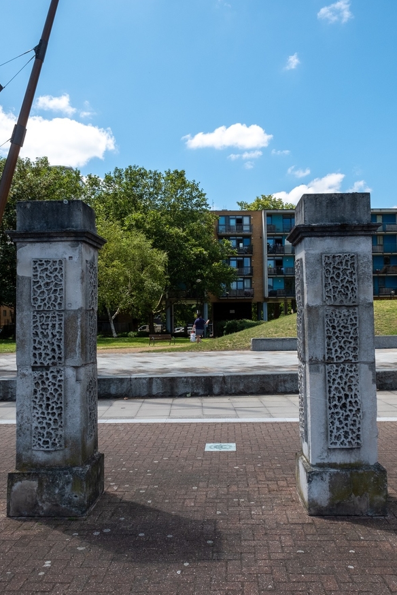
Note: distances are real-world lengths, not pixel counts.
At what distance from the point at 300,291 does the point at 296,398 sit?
6.11 meters

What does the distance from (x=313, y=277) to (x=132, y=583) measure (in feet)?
8.97

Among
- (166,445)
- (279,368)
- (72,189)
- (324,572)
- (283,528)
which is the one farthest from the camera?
(72,189)

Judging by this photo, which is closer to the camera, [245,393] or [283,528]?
[283,528]

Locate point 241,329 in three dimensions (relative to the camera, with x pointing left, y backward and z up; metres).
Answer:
(-3.28, -39.37, -2.40)

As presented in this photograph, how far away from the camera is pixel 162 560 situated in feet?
12.0

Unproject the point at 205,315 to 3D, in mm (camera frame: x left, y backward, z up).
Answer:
(-841, -60403, -2095)

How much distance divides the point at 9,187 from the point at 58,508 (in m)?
10.4

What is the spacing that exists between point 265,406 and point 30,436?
5.84 m

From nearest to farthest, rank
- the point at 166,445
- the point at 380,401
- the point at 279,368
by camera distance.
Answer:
the point at 166,445
the point at 380,401
the point at 279,368

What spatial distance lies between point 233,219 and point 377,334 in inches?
1638

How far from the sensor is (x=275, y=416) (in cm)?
875

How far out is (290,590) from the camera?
3226 mm

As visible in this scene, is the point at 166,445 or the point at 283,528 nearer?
the point at 283,528

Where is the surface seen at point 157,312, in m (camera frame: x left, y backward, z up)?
(3.43, -43.49, -1.28)

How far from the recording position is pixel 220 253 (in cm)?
5097

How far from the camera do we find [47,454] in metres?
4.62

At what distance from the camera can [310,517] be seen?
4389 millimetres

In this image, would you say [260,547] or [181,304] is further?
[181,304]

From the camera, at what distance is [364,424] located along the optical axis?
14.7 ft

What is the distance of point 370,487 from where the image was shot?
4378mm

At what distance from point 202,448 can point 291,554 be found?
3073mm

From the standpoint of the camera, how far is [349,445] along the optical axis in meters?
4.47
